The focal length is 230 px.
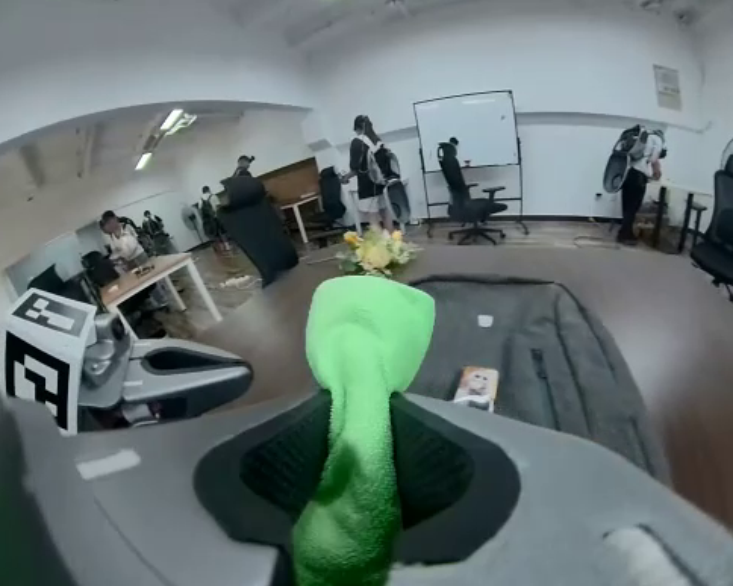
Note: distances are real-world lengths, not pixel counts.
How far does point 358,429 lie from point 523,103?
3.49 metres

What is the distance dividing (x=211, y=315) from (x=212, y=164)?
4353 mm

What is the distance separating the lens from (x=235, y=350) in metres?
0.40

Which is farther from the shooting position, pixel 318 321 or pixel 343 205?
pixel 343 205

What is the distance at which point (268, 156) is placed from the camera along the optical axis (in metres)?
3.74

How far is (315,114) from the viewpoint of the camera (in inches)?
110.73

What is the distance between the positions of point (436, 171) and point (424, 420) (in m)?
3.12

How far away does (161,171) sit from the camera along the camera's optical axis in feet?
14.04

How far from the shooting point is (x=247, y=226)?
3.712 ft

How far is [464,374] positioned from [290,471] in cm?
21.6

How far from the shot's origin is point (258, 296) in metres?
0.60

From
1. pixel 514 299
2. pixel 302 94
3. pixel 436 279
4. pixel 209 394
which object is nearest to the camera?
pixel 209 394

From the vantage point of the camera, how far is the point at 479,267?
1.645 ft

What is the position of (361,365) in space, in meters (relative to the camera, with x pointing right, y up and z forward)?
(-0.002, -0.032, 0.100)

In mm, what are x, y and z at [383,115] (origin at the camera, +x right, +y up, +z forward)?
(258, 2469, 2677)

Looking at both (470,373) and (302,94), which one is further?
(302,94)

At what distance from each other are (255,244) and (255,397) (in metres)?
1.05

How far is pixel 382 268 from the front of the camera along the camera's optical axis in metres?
0.58

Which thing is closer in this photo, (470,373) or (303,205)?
(470,373)

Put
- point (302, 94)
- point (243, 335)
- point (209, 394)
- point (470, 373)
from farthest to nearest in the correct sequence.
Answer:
point (302, 94)
point (243, 335)
point (470, 373)
point (209, 394)

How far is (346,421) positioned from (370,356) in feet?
0.10

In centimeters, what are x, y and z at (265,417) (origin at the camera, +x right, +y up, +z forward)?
(-3.4, -4.3, 6.9)

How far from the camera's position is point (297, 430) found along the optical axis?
0.07 meters
